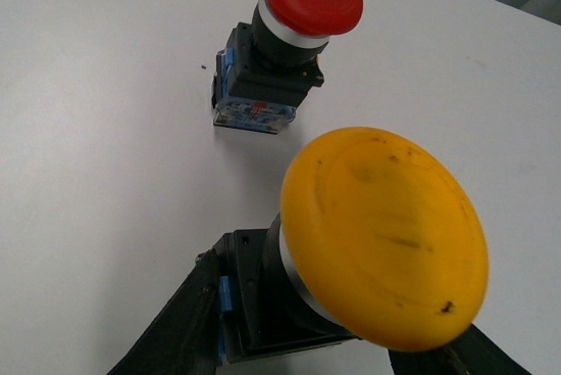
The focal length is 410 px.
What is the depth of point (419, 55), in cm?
25.9
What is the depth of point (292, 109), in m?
0.174
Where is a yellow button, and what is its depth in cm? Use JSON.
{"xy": [379, 230], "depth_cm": 6.2}
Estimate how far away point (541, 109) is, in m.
0.285
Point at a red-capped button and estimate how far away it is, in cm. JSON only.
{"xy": [290, 22], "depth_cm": 12.8}
